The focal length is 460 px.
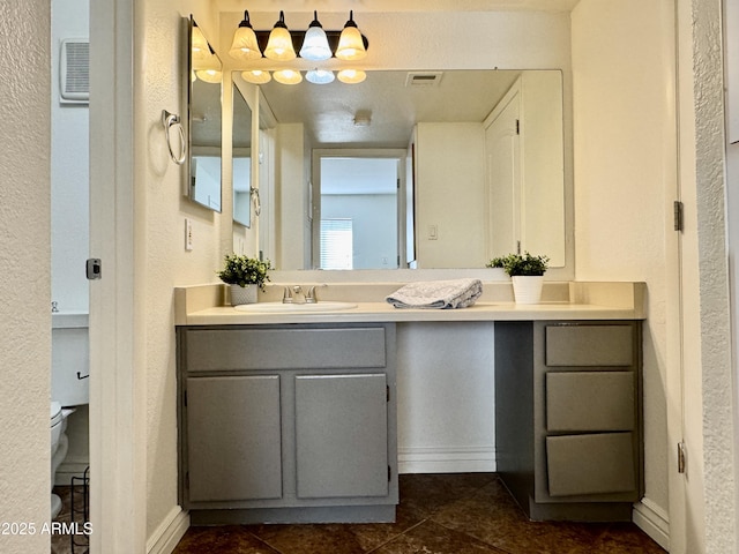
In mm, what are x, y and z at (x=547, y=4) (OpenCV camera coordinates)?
(844, -1292, 2168)

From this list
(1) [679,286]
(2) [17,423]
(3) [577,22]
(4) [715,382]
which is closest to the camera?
(4) [715,382]

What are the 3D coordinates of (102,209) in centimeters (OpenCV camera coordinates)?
(-78, -20, 133)

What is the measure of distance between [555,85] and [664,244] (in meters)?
1.07

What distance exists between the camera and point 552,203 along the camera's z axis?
224 centimetres

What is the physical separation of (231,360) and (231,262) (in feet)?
1.80

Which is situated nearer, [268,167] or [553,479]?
[553,479]

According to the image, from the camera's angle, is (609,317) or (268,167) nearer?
(609,317)

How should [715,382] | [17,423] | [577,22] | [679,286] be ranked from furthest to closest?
1. [577,22]
2. [679,286]
3. [17,423]
4. [715,382]

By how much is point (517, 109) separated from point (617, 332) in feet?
3.84

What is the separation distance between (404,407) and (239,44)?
1874 millimetres

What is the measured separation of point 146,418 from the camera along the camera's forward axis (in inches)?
55.8

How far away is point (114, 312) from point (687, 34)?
193 cm

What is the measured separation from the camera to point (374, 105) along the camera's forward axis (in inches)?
88.2

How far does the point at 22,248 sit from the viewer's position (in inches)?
29.0

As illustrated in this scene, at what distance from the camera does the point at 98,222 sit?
133cm

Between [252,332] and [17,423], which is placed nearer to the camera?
[17,423]

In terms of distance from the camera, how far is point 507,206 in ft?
7.36

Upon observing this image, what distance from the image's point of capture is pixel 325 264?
2.25 meters

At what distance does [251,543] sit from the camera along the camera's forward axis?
1615 mm

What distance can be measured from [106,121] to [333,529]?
1.57m

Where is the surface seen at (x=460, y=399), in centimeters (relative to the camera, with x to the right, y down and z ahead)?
(45, 61, 226)

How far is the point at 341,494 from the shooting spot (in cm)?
166
